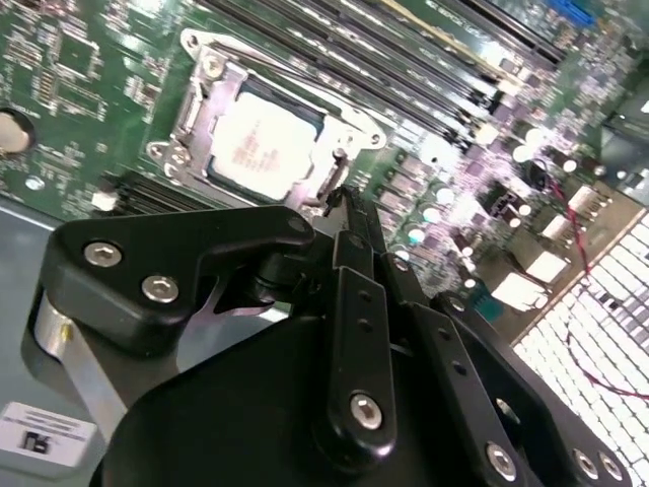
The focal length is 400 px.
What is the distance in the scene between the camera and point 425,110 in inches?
7.53

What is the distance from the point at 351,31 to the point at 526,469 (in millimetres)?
169

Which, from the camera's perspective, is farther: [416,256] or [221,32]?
[416,256]

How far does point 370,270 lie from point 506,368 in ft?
0.142

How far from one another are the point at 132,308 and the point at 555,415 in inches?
3.63

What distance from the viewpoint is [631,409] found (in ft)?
0.503

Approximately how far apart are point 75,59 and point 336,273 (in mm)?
169

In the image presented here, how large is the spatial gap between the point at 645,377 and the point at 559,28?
150 mm

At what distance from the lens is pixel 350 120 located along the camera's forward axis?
7.62 inches

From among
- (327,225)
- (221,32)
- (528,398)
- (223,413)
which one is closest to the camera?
(223,413)

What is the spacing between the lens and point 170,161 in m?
0.201

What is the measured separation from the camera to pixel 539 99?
0.191 m

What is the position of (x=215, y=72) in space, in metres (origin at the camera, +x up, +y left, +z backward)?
(0.075, 0.048, -0.179)

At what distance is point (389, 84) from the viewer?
185 mm

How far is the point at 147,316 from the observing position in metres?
0.068

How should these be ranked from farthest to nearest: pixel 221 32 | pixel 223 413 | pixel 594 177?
1. pixel 594 177
2. pixel 221 32
3. pixel 223 413

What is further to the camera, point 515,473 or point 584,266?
point 584,266

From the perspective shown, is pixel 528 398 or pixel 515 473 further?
pixel 528 398

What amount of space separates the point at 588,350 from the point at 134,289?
191mm

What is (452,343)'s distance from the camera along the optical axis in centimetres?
9.4

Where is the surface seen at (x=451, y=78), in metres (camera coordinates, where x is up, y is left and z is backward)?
(0.074, -0.059, -0.183)

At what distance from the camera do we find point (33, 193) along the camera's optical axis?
0.215 m

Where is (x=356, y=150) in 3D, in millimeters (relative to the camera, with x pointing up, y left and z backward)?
(44, -16, -200)
